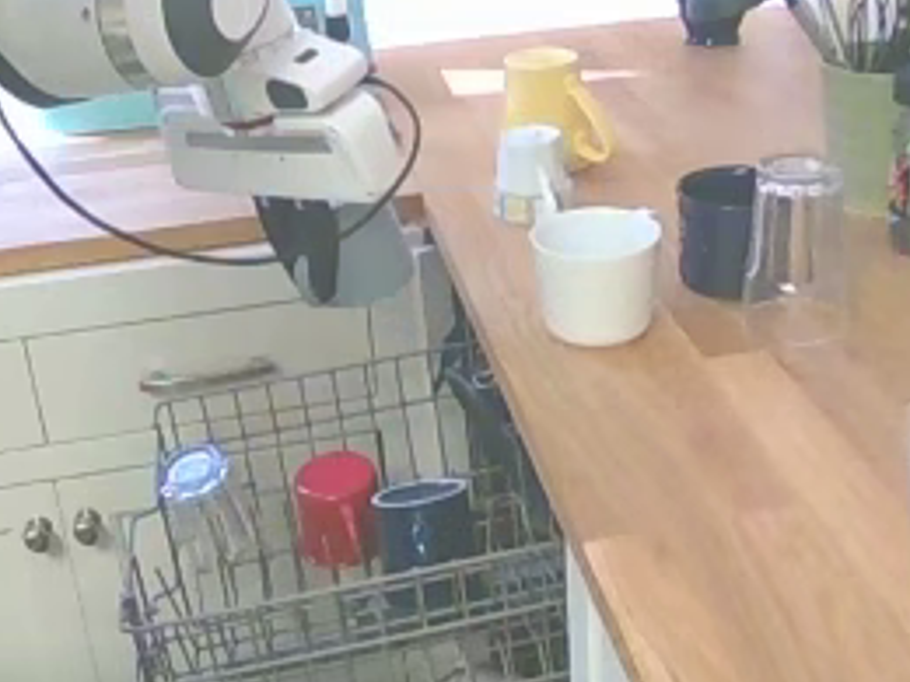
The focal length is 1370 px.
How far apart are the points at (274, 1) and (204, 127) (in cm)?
13.0
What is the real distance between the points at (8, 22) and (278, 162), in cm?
22.3
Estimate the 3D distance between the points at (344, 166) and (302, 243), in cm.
10.5
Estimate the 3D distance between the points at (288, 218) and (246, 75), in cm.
14.5
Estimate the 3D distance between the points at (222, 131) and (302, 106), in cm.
10.9
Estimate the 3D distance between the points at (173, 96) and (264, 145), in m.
0.092
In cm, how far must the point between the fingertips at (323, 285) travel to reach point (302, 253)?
3.4
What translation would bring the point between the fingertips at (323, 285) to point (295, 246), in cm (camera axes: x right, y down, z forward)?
-1.9, -3.1, -2.5
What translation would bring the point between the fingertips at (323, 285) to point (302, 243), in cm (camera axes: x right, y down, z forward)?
-1.2, -3.4, -3.3
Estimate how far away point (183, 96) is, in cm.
104.5
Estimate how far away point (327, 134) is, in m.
0.978
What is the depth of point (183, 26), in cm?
85.1
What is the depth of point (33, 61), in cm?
88.3
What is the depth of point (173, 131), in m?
1.060
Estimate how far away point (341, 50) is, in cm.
98.3
